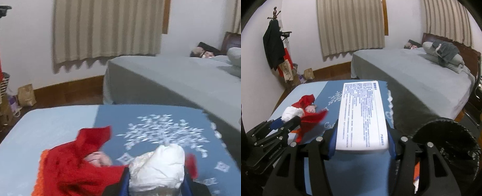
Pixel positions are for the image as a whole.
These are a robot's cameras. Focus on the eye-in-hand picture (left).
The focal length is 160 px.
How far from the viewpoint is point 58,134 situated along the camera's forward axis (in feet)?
1.227

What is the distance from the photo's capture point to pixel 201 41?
2776mm

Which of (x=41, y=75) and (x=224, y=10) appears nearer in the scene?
(x=41, y=75)

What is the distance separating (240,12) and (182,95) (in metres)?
2.486

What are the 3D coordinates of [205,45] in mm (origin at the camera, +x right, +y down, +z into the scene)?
(1540, -1089, 2652)

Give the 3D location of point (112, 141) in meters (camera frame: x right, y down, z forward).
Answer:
(-0.019, 0.094, 0.338)

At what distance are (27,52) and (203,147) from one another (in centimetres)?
212.2

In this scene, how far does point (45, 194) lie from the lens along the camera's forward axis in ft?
0.600

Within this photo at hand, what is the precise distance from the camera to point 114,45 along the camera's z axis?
7.063ft

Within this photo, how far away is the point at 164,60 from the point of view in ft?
5.397

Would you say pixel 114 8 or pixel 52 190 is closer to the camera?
pixel 52 190

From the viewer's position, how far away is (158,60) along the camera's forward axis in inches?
62.61

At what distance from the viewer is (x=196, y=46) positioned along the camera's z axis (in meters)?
2.779

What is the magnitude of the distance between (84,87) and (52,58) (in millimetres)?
609

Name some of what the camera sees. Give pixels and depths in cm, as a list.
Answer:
- grey bed (195, 82): 92.3 cm
- crumpled white paper wad (158, 176): 8.7 cm
- blue bed cover (168, 129): 37.3 cm
- red cloth (77, 169): 22.3 cm

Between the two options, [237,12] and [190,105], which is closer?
[190,105]

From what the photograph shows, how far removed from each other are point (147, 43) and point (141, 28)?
25.1 centimetres

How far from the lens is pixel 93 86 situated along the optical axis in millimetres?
2242
